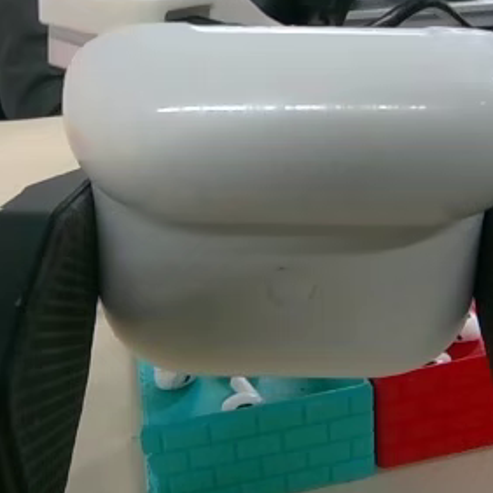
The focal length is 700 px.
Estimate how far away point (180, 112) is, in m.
0.076
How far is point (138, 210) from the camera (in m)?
0.081
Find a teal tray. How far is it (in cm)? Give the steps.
Location: (247, 439)
Edge pixels: (140, 441), (372, 435)
Span in the image = √((372 - 140)² + (441 - 435)²) = 232 px
Actual span ≈ 8.1 cm
Distance from the camera = focal length × actual span / span in the image = 700 × 8.1 / 232 = 24.4 cm
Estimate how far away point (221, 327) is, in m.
0.089
